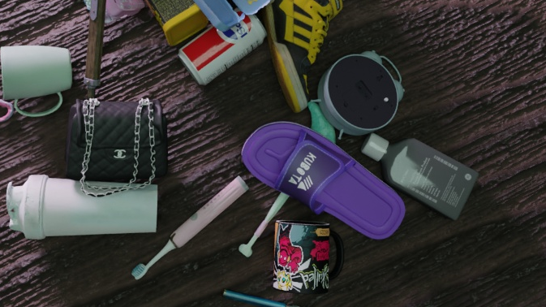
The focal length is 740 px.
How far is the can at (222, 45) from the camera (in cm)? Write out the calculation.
Opposite edges: (188, 70), (258, 18)
Real size across the line of sight: about 13.8 cm
Size in pixels = sqrt((258 - 188)^2 + (70 - 18)^2) = 87 px
Depth = focal length * real size / size in pixels = 740 * 13.8 / 87 = 117.4 cm
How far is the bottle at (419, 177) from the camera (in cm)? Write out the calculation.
Opposite edges: (364, 142), (468, 198)
Real size across the line of sight: about 18.5 cm
Size in pixels = sqrt((468 - 364)^2 + (198 - 142)^2) = 118 px
Depth = focal length * real size / size in pixels = 740 * 18.5 / 118 = 116.0 cm
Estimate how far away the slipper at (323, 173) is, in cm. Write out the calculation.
Opposite edges: (250, 135), (402, 221)
Real size across the line of sight: about 26.2 cm
Size in pixels = sqrt((402 - 250)^2 + (221 - 135)^2) = 175 px
Depth = focal length * real size / size in pixels = 740 * 26.2 / 175 = 110.8 cm
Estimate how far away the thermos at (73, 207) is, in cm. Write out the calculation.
Opposite edges: (6, 207), (157, 207)
Real size across the line of sight: about 22.7 cm
Size in pixels = 157 - 6 = 151 px
Depth = focal length * real size / size in pixels = 740 * 22.7 / 151 = 111.2 cm
